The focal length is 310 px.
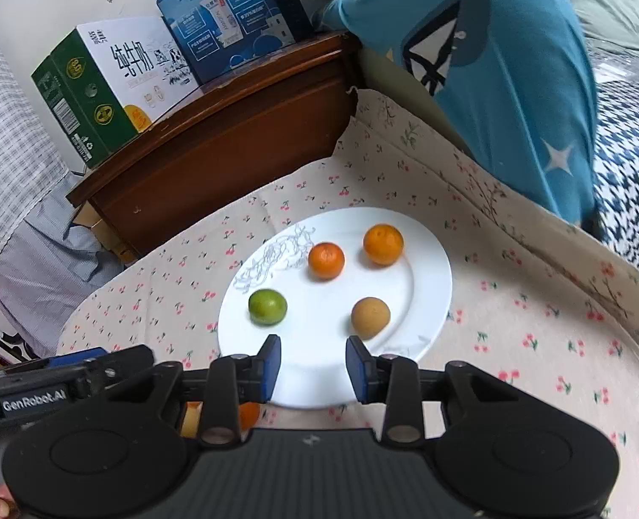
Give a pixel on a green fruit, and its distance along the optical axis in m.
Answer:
(267, 307), 0.249 m

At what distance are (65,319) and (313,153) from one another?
26.46 inches

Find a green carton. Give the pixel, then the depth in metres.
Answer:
[102, 97], 0.303 metres

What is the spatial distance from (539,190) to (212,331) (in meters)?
0.29

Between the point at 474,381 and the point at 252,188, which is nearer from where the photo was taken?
the point at 474,381

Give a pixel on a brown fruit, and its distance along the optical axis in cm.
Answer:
(370, 317), 20.7 cm

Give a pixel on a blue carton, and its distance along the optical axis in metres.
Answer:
(226, 29), 0.464 metres

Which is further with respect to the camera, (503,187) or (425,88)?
(425,88)

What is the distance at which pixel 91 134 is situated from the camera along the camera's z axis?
1.089ft

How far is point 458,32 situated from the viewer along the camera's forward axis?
0.456 feet

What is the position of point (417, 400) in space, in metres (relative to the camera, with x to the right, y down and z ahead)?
(0.024, 0.034, 0.069)

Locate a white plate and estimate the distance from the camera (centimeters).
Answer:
[424,289], 22.6 centimeters

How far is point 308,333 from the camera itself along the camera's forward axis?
0.25 metres

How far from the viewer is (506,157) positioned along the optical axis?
0.534 feet

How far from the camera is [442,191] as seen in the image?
0.27 meters

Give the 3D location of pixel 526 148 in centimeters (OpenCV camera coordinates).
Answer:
(11.8, -6.4, 14.3)

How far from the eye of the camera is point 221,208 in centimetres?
43.8

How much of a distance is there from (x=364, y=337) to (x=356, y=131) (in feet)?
0.92

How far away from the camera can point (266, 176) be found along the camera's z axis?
1.464 ft

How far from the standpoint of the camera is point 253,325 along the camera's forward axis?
26.8 cm

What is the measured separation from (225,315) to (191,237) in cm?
18.8

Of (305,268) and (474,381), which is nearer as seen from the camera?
(474,381)
